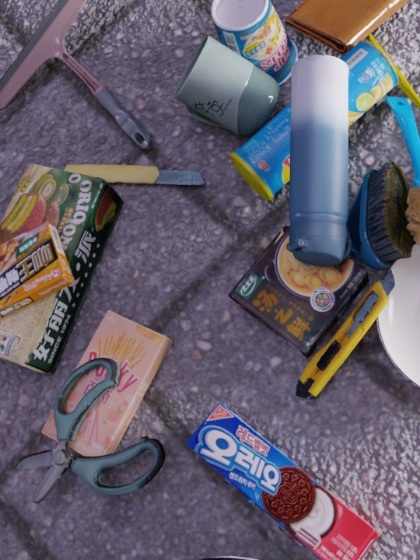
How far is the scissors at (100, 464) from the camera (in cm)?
76.5
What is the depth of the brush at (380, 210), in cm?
77.9
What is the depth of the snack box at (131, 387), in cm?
81.0
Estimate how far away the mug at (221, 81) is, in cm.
86.5
